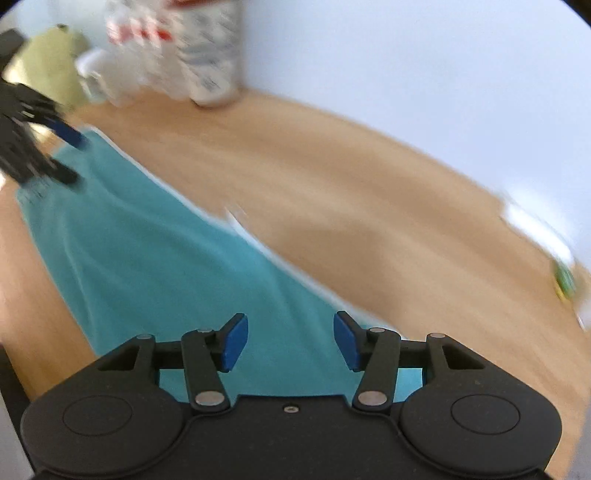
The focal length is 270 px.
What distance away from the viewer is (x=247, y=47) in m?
0.298

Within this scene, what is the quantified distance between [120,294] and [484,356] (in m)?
0.327

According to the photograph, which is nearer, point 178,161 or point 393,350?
point 393,350

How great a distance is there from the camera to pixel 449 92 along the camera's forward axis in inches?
8.28

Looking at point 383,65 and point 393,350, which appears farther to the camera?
point 383,65

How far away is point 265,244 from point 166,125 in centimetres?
23.8

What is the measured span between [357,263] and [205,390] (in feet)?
0.610

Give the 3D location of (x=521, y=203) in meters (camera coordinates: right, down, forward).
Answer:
(0.269, -0.061, 0.235)

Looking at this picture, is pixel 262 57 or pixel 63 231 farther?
pixel 262 57

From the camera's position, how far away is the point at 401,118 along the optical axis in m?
0.270

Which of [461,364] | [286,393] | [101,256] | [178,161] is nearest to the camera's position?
[461,364]

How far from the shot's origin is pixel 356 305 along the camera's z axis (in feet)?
0.687

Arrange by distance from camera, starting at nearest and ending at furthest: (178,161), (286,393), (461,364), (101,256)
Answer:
(461,364)
(286,393)
(101,256)
(178,161)

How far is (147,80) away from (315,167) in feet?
1.171

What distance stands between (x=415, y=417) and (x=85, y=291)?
0.897 ft

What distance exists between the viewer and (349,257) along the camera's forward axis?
9.05 inches

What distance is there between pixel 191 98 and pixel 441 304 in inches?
15.49

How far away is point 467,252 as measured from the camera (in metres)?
0.236

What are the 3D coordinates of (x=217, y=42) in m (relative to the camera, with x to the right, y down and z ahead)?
(-0.093, -0.266, 0.259)

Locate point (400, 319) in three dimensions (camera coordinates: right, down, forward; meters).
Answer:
(0.087, 0.051, 0.204)

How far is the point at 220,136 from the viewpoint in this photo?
0.302m

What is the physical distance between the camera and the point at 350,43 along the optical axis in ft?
0.757

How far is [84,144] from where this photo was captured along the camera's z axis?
30.4cm
